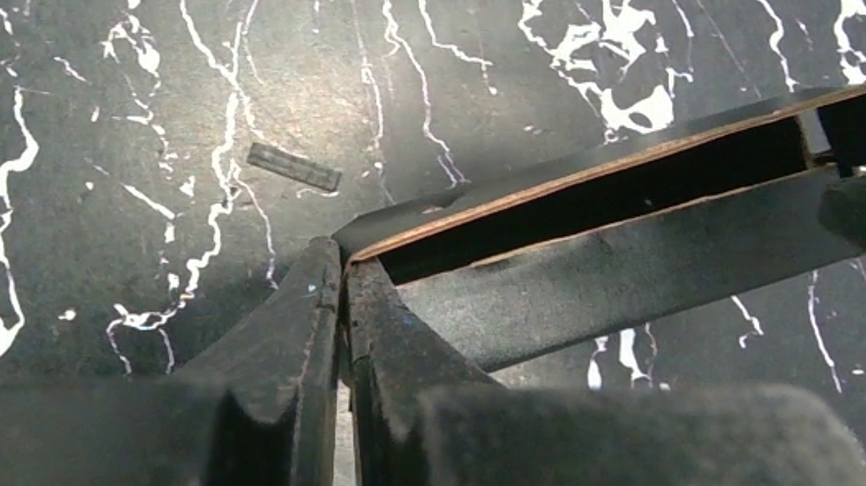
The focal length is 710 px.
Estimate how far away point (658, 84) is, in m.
0.254
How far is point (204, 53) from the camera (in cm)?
22.6
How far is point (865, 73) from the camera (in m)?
0.271
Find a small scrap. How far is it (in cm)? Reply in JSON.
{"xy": [267, 158], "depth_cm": 22.6}
